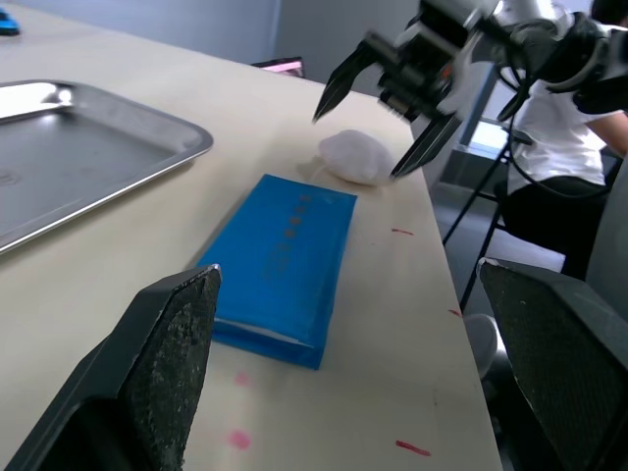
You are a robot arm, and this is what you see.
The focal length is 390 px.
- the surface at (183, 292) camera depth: 76 mm
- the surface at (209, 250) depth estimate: 234 mm
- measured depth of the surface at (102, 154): 346 mm
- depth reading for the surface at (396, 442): 180 mm
